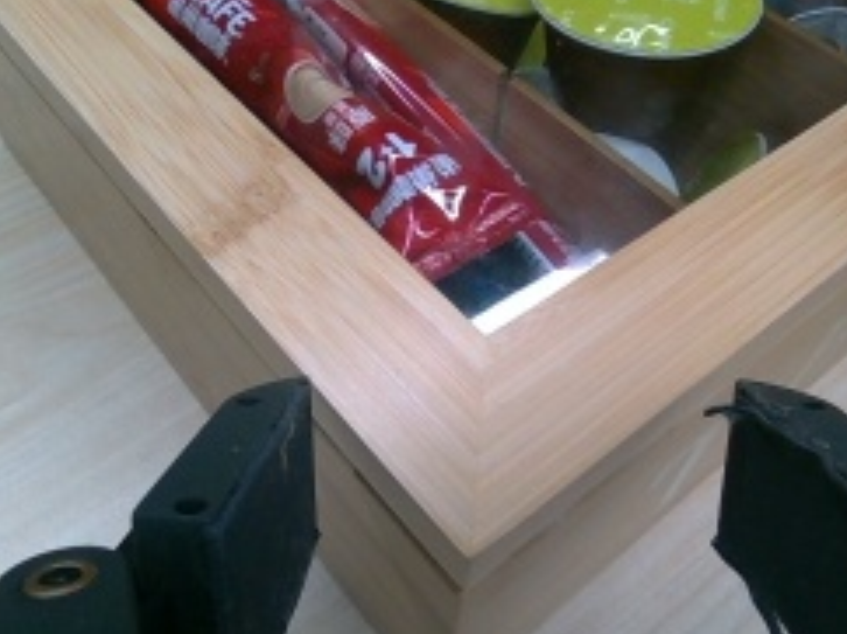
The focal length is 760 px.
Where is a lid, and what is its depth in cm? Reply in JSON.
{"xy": [652, 19], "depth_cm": 16.6}
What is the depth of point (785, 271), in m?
0.118
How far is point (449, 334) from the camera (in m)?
0.107
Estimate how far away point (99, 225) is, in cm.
18.3
